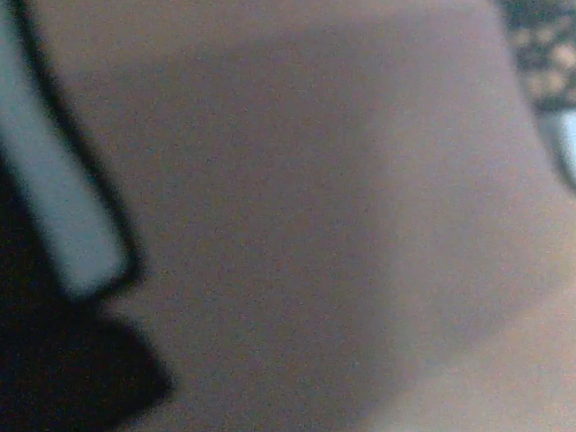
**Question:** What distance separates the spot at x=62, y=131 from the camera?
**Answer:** I'd estimate 3.8 in.

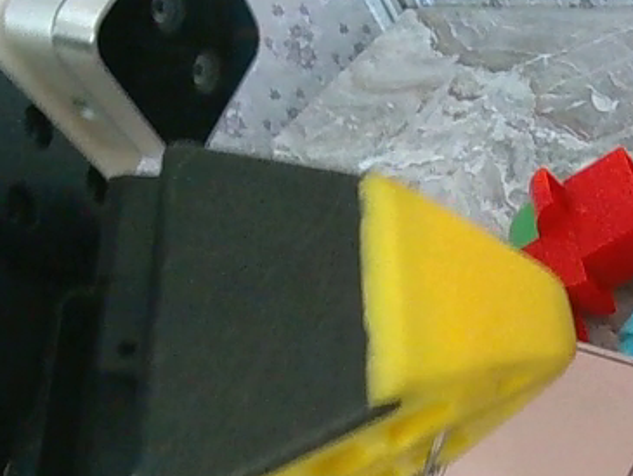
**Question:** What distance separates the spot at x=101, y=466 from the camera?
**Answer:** I'd estimate 4.0 in.

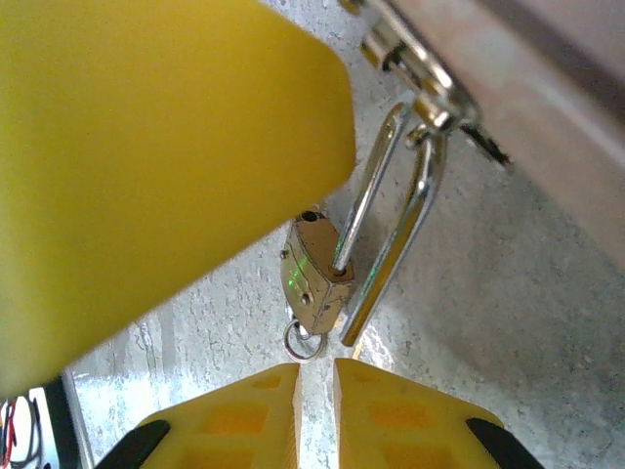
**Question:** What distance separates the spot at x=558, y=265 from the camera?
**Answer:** I'd estimate 3.6 in.

